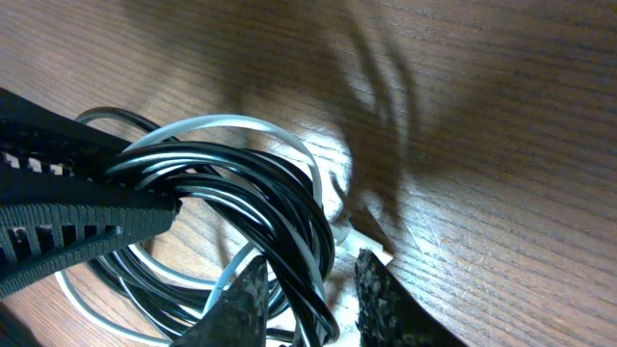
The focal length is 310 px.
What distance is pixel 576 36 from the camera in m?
0.089

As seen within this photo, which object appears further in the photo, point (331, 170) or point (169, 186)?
point (331, 170)

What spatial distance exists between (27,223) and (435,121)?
0.118 meters

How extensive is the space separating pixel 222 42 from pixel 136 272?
0.321ft

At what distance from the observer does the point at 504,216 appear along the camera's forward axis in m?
0.109

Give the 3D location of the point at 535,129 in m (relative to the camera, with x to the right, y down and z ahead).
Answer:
(0.073, -0.014, 0.099)

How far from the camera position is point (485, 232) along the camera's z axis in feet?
0.369

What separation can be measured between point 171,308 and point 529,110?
5.56 inches

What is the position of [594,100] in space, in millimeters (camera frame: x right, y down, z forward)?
(85, -21, 91)

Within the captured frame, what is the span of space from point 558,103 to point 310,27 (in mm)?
86

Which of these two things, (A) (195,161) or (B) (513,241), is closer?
(A) (195,161)

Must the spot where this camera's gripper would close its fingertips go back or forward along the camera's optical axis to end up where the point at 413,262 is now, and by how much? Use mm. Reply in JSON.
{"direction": "forward", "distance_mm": 31}

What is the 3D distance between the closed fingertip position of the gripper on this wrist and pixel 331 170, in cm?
5.2

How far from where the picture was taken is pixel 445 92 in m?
0.106

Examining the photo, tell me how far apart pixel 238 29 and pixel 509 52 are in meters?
0.101

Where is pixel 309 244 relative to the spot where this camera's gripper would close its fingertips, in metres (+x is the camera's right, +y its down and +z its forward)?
(0.002, -0.013, 0.002)

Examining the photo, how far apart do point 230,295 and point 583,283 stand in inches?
4.55

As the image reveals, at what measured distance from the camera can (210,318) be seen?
6.2 centimetres

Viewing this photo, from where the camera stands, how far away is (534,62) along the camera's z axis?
0.311ft

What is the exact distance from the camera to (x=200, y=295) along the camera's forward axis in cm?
11.6

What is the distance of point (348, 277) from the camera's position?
14.0 centimetres

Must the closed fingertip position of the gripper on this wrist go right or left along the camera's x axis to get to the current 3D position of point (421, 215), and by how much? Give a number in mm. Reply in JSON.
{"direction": "right", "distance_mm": 45}

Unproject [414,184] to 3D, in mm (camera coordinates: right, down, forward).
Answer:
(41, 5, 119)

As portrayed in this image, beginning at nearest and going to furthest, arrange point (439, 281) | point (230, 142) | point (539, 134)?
point (539, 134), point (439, 281), point (230, 142)

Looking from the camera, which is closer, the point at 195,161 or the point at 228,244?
the point at 195,161

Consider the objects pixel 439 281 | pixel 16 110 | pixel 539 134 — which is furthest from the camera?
pixel 439 281

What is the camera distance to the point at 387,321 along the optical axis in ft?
0.227
